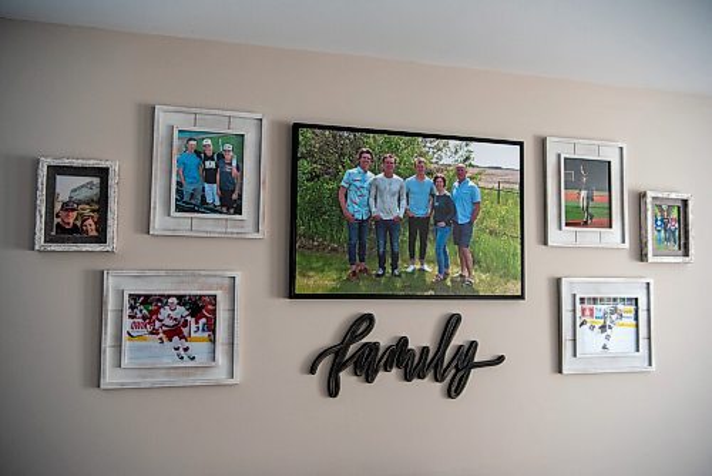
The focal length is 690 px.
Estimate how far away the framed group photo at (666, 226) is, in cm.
336.3
